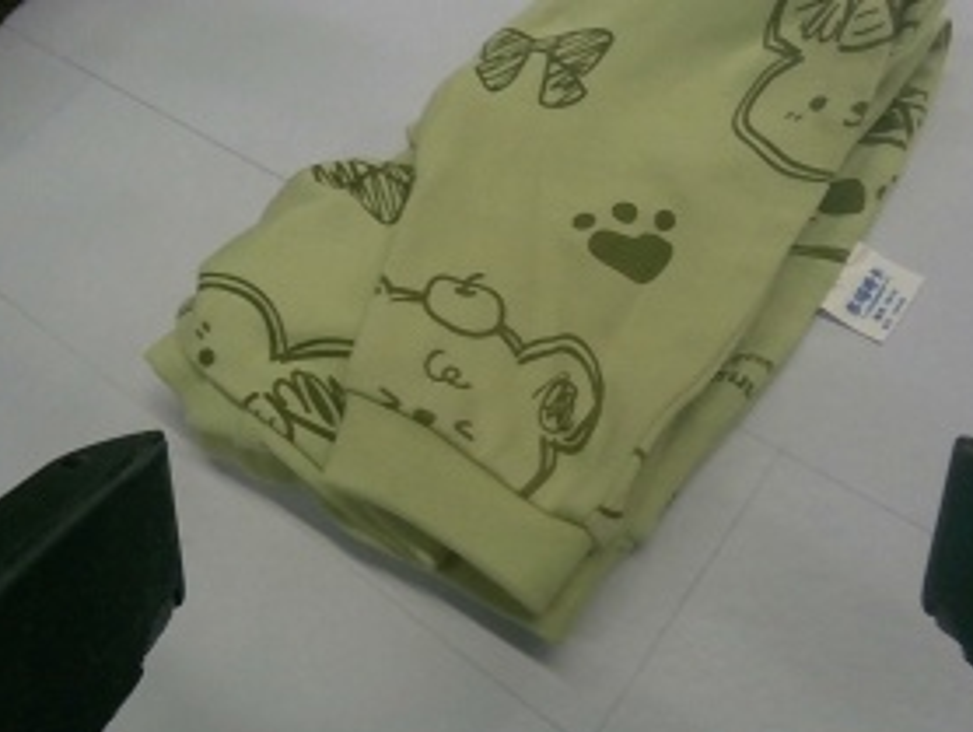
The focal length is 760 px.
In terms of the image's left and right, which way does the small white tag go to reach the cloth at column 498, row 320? left
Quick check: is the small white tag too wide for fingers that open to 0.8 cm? yes
